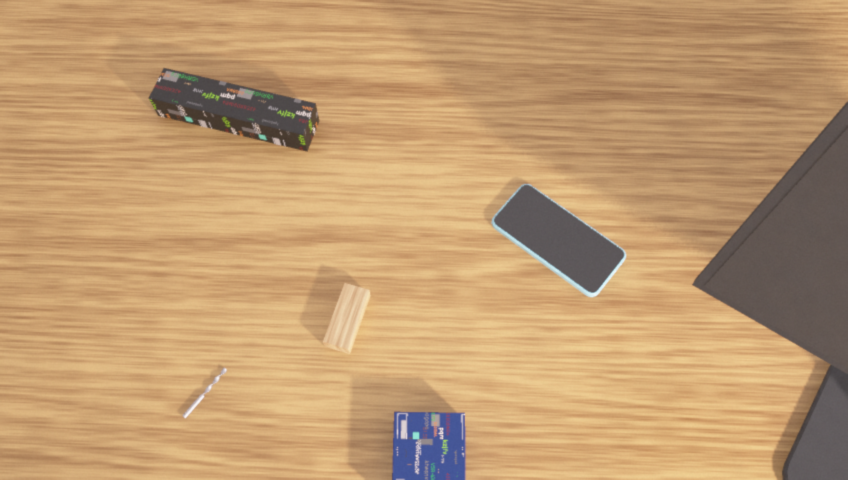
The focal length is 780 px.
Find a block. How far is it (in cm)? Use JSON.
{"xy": [346, 318], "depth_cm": 82.0}
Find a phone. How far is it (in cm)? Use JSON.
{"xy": [559, 239], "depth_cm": 87.0}
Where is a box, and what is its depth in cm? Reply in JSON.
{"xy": [235, 109], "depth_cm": 90.4}
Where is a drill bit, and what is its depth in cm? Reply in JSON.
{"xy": [202, 395], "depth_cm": 79.9}
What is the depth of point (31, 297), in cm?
84.8
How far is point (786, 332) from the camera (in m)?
0.687
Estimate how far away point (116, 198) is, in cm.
89.9
